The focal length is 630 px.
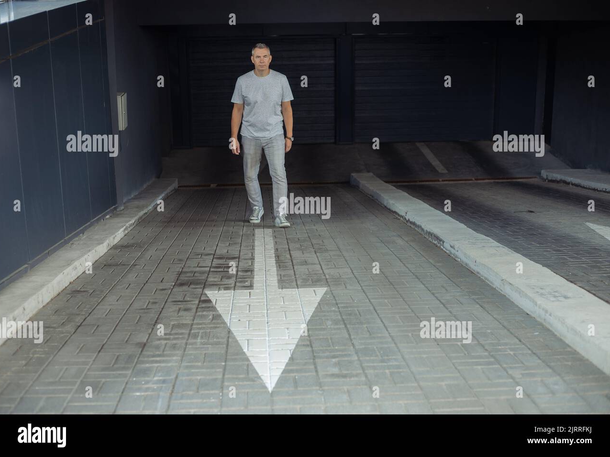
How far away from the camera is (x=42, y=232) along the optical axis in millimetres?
6436

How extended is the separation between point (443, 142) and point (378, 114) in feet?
7.42

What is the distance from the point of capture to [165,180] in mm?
14241

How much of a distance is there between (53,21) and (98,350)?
14.7 feet

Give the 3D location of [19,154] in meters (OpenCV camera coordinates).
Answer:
(-2.68, -0.70, 5.91)

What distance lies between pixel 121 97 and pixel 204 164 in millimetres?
7275

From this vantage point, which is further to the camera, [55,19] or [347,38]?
[347,38]

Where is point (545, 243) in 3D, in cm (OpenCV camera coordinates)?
(292, 18, 763)

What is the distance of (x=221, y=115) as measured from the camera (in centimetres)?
1926

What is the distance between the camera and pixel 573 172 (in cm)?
1474

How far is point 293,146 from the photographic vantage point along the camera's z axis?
1930 cm

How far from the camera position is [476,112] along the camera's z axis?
20.0 m

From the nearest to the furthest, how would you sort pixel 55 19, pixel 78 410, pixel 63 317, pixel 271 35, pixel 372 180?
pixel 78 410, pixel 63 317, pixel 55 19, pixel 372 180, pixel 271 35

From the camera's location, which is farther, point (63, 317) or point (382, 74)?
point (382, 74)

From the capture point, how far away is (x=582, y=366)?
395 centimetres

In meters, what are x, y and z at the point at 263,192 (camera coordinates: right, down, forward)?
(-0.89, -0.77, 13.37)

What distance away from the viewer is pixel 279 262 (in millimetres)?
6879

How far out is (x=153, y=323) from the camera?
487 centimetres

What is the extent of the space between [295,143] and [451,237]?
42.3 ft

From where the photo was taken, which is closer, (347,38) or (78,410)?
(78,410)

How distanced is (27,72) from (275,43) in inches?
535

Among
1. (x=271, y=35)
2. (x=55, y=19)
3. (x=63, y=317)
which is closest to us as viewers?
(x=63, y=317)

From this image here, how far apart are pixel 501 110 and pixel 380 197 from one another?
402 inches
